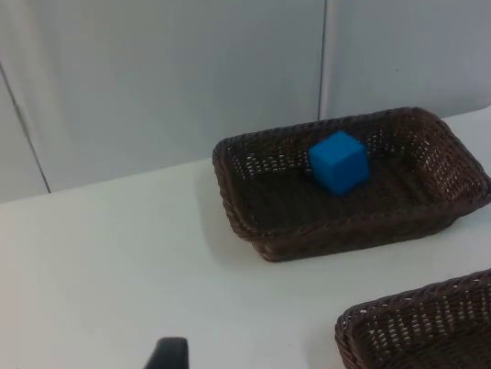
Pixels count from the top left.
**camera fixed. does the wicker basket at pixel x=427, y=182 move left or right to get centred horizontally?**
Left

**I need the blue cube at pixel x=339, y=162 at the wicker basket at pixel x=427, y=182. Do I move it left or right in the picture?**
Right

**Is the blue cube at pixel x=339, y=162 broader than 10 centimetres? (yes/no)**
No

